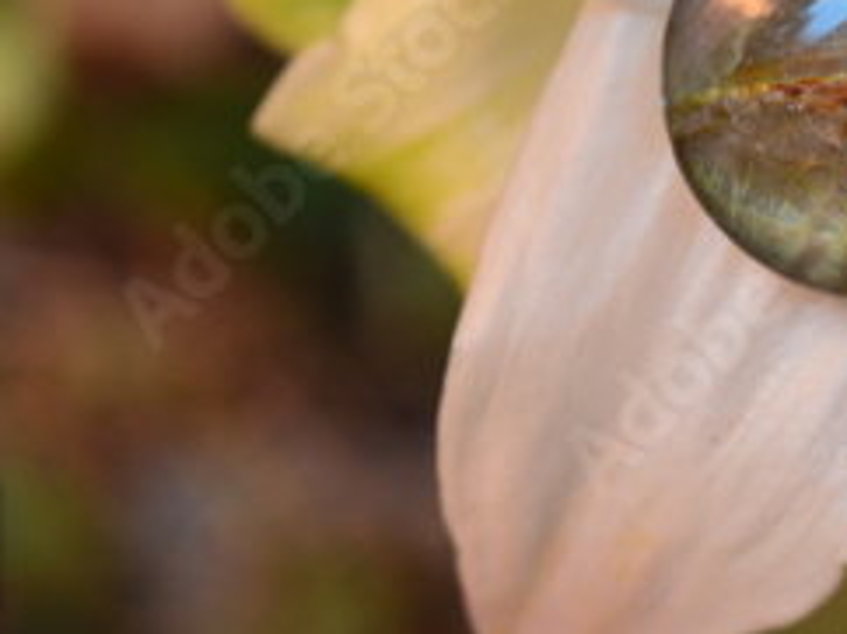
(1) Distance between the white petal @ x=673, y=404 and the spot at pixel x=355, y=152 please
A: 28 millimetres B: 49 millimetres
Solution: A
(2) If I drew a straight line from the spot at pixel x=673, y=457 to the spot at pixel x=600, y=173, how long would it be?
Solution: 13 millimetres
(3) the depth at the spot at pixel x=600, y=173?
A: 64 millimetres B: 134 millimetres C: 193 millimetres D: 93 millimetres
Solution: B
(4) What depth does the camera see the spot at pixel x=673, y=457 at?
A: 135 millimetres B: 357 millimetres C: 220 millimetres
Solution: A
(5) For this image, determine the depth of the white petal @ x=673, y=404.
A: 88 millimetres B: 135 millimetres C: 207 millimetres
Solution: B
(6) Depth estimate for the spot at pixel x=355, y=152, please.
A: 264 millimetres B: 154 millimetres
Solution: B
